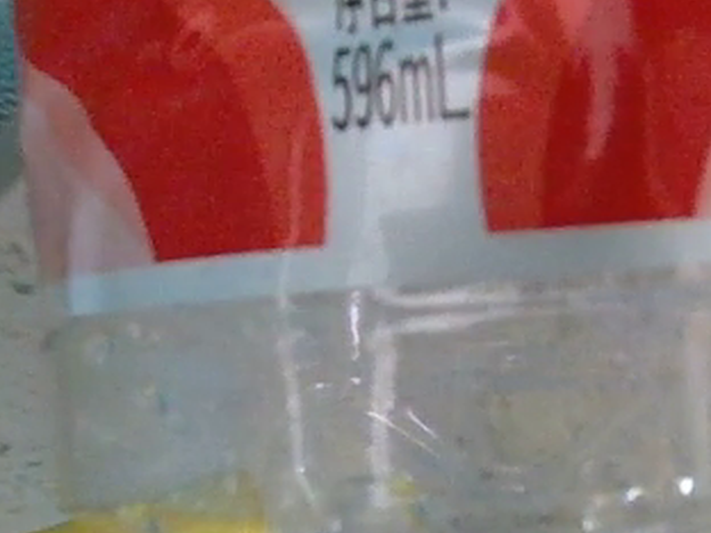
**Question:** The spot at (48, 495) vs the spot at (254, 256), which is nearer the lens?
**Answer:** Looks like the spot at (254, 256).

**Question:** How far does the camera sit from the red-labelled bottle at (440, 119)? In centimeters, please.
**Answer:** About 4.5 centimetres.

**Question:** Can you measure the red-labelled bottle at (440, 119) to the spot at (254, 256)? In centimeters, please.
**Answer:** It comes to 1.3 centimetres.

